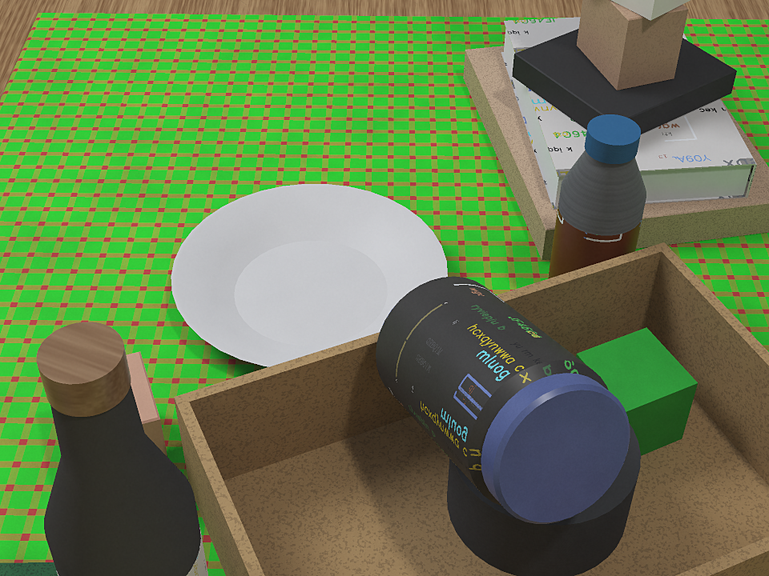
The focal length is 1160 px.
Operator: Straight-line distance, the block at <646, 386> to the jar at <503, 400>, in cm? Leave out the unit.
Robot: 16.2
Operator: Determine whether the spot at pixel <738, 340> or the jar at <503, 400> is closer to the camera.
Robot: jar at <503, 400>
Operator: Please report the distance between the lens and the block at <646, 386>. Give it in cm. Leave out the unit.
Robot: 63.7
